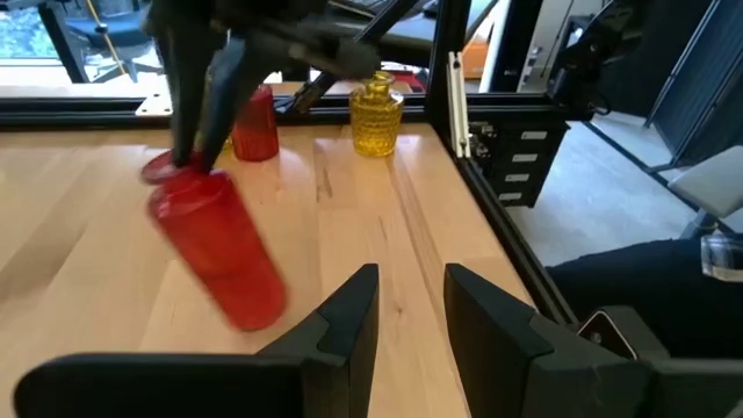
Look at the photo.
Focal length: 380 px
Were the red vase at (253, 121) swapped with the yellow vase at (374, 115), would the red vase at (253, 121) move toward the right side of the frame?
yes

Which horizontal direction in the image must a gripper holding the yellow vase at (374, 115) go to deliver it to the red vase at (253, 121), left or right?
left

